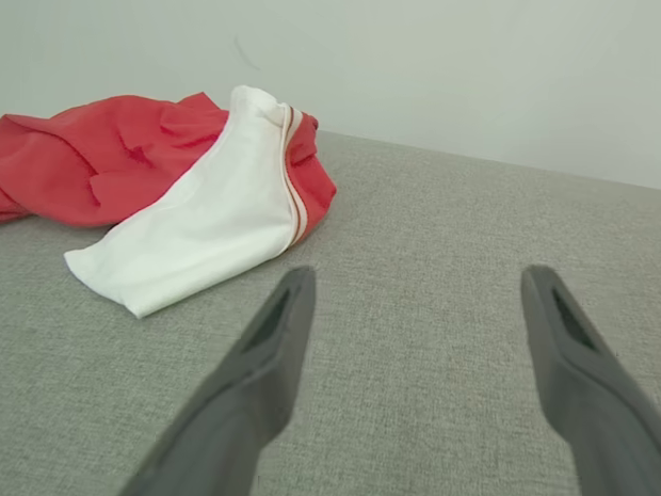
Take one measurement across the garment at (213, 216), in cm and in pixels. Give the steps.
Actual span ≈ 13.4 cm
Edge pixels: (123, 304), (314, 120)
Span in pixels = √((314 - 123)² + (304 - 120)²) = 265 px
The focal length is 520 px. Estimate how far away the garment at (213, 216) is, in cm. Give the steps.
Distance = focal length × actual span / span in pixels = 520 × 13.4 / 265 = 26.3 cm
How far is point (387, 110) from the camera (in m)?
0.615
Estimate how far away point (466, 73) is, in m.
0.588
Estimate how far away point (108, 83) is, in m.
0.628
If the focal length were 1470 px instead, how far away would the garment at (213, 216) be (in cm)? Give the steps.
Distance = focal length × actual span / span in pixels = 1470 × 13.4 / 265 = 74.3 cm
